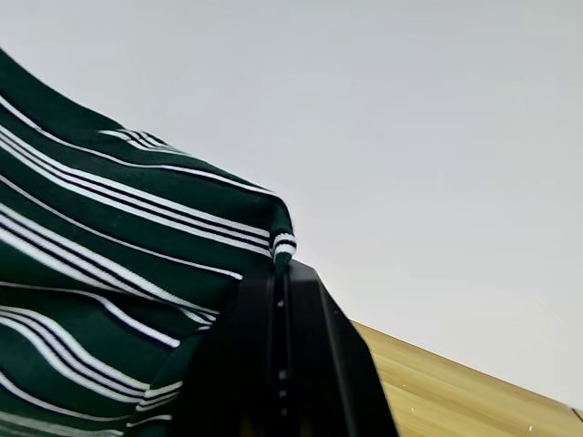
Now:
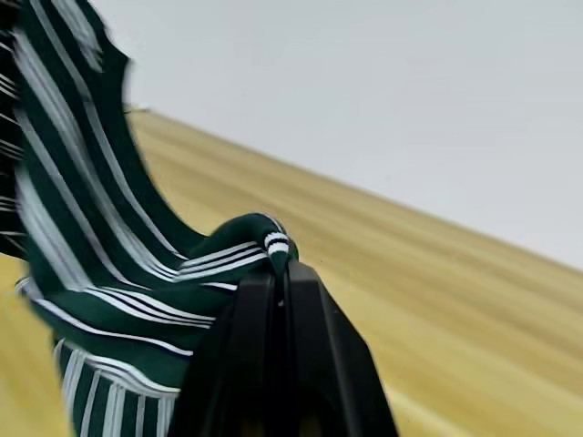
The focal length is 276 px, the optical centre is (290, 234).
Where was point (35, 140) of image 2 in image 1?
out of view
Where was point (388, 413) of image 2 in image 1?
on the gripper
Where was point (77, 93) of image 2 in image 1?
moved
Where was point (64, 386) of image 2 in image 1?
out of view
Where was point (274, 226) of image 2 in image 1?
on the gripper
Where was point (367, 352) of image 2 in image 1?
on the gripper
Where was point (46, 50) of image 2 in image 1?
moved
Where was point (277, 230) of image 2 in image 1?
on the gripper
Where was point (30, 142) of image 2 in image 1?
out of view
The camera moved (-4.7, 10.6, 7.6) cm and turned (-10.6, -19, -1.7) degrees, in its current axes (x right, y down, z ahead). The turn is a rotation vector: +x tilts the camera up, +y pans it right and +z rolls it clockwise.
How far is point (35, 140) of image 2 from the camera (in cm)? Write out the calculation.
Match in image 1: out of view, so can't triangulate
Depth ≈ 14.2 cm
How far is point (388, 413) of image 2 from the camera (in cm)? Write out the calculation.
Match in image 1: it moves with the camera, so can't triangulate
Depth ≈ 5.1 cm
